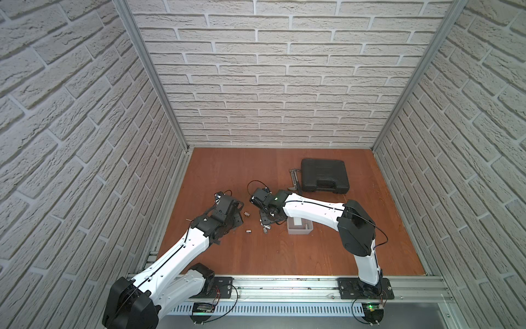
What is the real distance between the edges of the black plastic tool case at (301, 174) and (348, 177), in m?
0.24
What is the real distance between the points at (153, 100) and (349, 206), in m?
0.96
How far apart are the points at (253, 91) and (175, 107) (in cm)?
43.1
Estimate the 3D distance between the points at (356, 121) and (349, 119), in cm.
4.7
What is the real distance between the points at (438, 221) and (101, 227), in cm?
123.4
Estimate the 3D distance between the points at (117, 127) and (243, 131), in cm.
61.4
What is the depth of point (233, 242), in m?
0.86
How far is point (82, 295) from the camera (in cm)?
59.2
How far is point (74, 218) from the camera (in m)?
0.56
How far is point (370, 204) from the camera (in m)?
0.99
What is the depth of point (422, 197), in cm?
87.9
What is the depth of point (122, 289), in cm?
40.1
